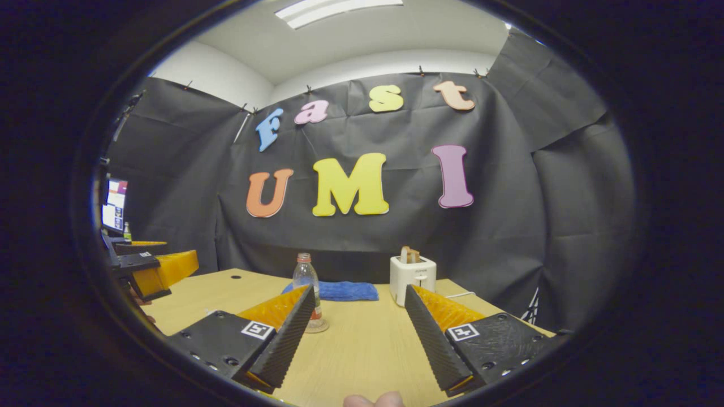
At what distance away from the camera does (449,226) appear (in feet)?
2.293

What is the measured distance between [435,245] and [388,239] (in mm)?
198

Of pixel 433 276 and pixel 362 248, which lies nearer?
pixel 433 276

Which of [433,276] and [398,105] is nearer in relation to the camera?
[433,276]

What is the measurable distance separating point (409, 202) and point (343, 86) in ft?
3.065

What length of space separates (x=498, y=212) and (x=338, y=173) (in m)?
0.738

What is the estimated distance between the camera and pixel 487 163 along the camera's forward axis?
64.3 centimetres

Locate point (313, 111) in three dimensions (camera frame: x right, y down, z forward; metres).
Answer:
(-0.275, -0.746, 0.909)

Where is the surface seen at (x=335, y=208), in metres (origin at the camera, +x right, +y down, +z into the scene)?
(-0.105, -0.065, 0.818)

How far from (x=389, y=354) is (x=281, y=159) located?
1060mm

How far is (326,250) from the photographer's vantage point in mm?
806

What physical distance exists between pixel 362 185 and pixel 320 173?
222 mm

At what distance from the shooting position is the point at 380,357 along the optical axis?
0.850ft

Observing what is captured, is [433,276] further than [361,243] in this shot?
No

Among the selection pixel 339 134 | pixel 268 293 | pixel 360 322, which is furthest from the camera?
pixel 339 134

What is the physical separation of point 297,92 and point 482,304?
182.3 cm

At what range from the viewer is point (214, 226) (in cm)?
88.2

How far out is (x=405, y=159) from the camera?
75.9 centimetres

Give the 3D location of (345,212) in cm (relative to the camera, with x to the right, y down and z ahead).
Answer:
(-6.2, -4.4, 80.4)

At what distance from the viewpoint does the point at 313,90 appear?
0.937 m

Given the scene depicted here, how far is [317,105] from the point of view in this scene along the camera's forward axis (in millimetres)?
910

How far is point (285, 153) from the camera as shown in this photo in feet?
3.003

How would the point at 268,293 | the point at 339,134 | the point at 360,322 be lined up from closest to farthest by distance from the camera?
the point at 360,322 → the point at 268,293 → the point at 339,134
